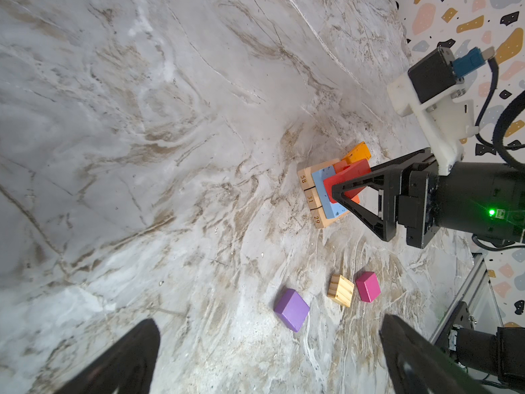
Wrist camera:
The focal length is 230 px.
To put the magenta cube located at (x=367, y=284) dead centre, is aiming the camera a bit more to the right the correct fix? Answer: yes
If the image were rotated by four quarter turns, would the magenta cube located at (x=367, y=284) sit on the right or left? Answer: right
